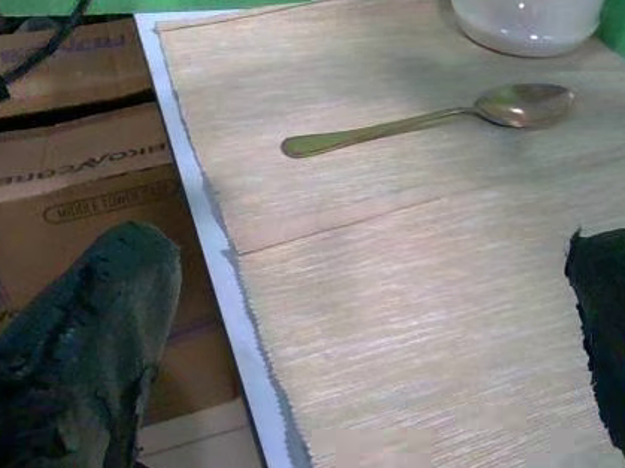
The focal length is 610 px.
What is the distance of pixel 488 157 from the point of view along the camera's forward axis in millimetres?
354

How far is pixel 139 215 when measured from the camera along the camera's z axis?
62.7 cm

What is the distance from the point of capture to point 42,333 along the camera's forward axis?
2.71 inches

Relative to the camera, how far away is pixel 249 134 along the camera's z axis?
14.60 inches

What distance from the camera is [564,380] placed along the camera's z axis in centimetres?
24.9

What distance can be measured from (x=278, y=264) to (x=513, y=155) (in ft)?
0.528

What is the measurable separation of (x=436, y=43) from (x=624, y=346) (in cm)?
40.4

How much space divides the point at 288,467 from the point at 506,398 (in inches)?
3.61

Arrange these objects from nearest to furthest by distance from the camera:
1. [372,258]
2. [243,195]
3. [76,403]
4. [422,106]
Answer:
[76,403]
[372,258]
[243,195]
[422,106]

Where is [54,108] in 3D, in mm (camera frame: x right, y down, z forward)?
(-284, -139, 667)

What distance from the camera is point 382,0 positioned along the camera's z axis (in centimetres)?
48.8

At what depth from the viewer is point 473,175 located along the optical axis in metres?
0.342

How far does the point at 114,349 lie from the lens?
7.7cm

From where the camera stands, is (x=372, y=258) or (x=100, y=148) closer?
(x=372, y=258)

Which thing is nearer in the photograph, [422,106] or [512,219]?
[512,219]

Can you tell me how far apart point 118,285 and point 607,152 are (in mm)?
347

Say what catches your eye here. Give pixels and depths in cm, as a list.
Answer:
- spoon (431, 124): 37.7 cm

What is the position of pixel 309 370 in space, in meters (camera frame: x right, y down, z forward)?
(-0.001, 0.058, 0.257)
